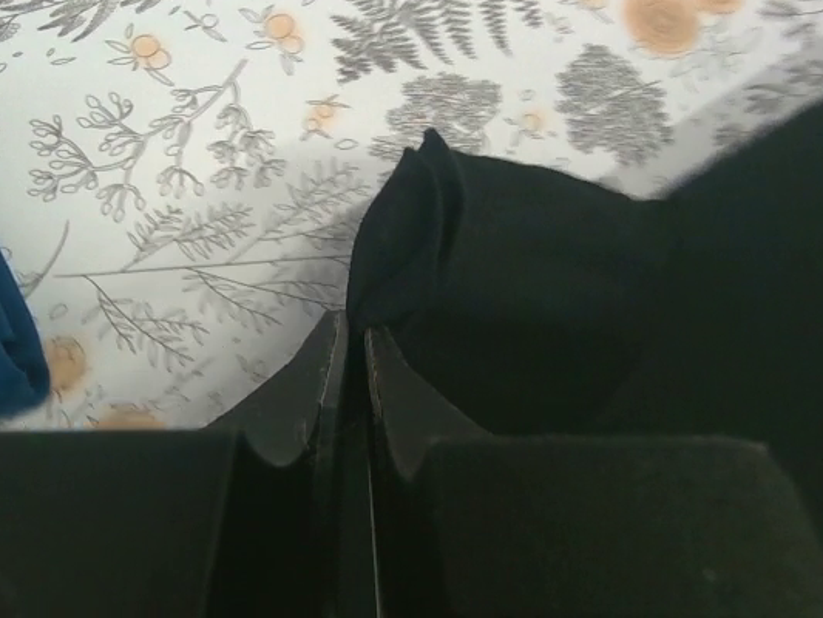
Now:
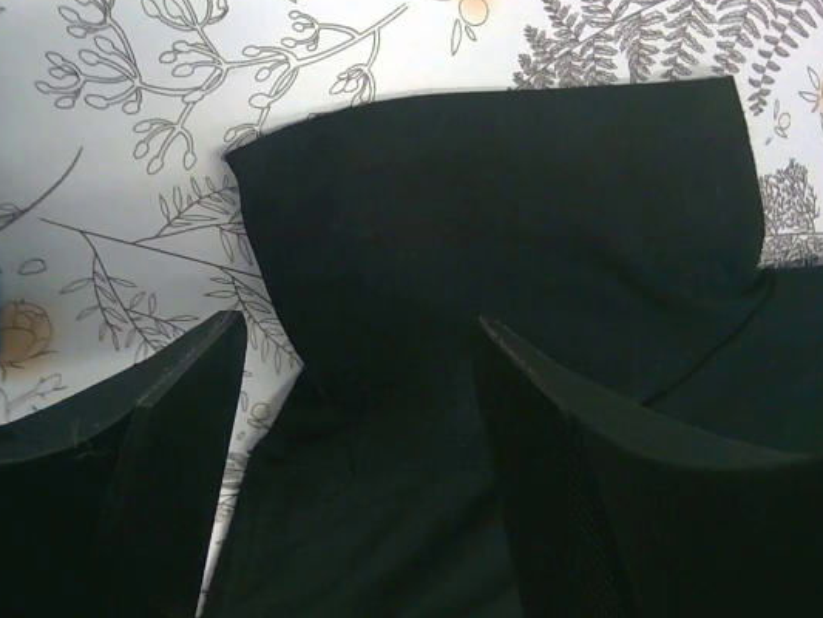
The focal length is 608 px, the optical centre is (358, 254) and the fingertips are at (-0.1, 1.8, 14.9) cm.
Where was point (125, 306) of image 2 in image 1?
[130, 318]
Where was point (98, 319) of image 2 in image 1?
[113, 333]
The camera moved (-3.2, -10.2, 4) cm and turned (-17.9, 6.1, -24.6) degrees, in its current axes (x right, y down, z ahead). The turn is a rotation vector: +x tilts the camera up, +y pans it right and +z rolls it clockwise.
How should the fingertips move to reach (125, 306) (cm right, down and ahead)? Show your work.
In image 1: (130, 318)
Lens distortion: small
With the camera's turn undone = (130, 318) rotated by (17.9, -6.1, 24.6) degrees = (79, 4)
Parallax in y = 4 - 306 = -302 px
Pixels from centre = 4 - 254 = -250 px
Depth = (focal length * move down - pixels from centre * move ahead) / parallax = (608 * (-10.2) - (-250) * 4) / (-302) = (-6201.6 - (-1000)) / (-302) = -5201.6 / (-302) = 17.2 cm
Right of the camera = (x - centre x) * depth / focal length = (125 - 358) * 17.2 / 608 = -6.6 cm
Down from the camera = (y - centre y) * depth / focal length = (306 - 254) * 17.2 / 608 = 1.5 cm
From the fingertips = (right, down, depth) - fingertips = (-6.6, 1.5, 17.2) - (-0.1, 1.8, 14.9) = (-6.5, -0.3, 2.3) cm
Between the fingers? no
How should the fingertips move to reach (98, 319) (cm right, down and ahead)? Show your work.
In image 1: (113, 333)
Lens distortion: small
With the camera's turn undone = (113, 333) rotated by (17.9, -6.1, 24.6) degrees = (55, 11)
Parallax in y = 11 - 319 = -308 px
Pixels from centre = 11 - 254 = -243 px
Depth = (focal length * move down - pixels from centre * move ahead) / parallax = (608 * (-10.2) - (-243) * 4) / (-308) = (-6201.6 - (-972)) / (-308) = -5229.6 / (-308) = 17.0 cm
Right of the camera = (x - centre x) * depth / focal length = (98 - 358) * 17.0 / 608 = -7.3 cm
Down from the camera = (y - centre y) * depth / focal length = (319 - 254) * 17.0 / 608 = 1.8 cm
From the fingertips = (right, down, depth) - fingertips = (-7.3, 1.8, 17.0) - (-0.1, 1.8, 14.9) = (-7.2, 0.0, 2.1) cm
Between the fingers? no
